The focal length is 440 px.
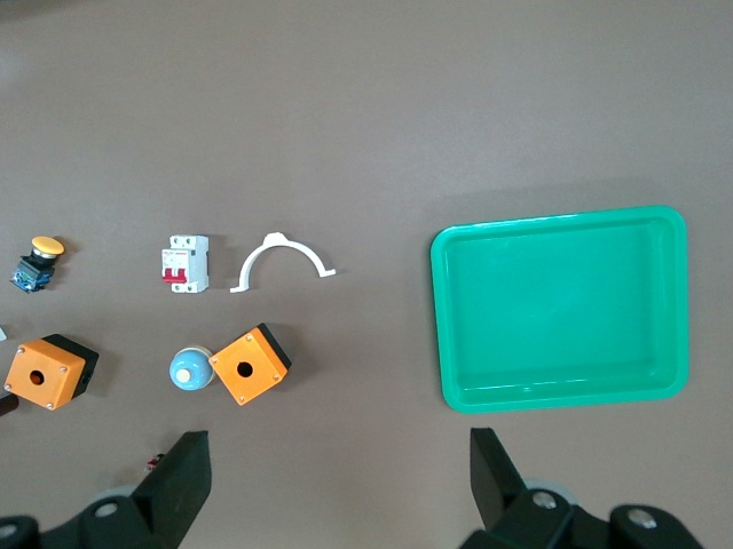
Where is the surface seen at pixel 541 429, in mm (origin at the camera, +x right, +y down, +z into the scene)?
(252, 225, 645)

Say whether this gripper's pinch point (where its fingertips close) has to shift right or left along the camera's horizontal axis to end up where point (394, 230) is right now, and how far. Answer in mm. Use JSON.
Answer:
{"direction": "right", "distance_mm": 46}

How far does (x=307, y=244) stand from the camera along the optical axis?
2.069ft

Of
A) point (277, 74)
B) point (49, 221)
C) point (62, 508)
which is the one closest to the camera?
point (277, 74)

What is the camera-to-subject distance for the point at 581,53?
576 mm

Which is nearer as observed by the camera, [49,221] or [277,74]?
[277,74]

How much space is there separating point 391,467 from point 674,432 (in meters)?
0.413

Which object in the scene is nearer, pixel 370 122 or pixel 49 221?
pixel 370 122

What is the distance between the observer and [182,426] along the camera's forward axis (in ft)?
2.226

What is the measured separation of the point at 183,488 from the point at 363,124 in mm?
550

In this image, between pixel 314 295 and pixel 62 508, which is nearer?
pixel 314 295

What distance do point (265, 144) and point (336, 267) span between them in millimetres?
197

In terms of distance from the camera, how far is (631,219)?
1.894ft

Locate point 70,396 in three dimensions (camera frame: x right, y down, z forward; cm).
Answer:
(-43.6, 17.5, 64.0)

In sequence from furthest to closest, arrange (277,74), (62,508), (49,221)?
(62,508) > (49,221) > (277,74)

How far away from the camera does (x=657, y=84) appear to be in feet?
1.886

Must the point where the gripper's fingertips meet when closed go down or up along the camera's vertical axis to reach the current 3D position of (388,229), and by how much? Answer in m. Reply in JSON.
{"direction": "up", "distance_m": 0.125}

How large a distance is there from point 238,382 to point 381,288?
0.234m

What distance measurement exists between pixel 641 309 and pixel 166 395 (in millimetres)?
706

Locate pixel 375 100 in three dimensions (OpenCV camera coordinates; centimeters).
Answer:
(0.8, -23.9, 59.9)

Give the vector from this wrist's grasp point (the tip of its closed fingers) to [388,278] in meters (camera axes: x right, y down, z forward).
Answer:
(0.039, -0.057, 0.466)

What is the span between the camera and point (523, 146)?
1.955 feet

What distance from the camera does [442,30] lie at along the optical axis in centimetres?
58.3

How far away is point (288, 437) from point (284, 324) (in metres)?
0.176

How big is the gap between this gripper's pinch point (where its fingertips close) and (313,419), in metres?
0.529

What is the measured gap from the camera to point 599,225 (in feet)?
1.951

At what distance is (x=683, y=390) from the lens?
625 millimetres
